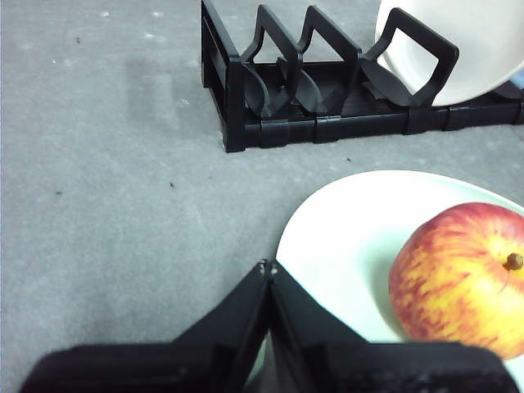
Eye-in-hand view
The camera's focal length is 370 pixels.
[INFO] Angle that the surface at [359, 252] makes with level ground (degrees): 2°
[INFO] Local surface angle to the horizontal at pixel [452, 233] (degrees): 24°
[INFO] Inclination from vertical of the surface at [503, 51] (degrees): 19°
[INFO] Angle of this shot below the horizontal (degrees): 44°
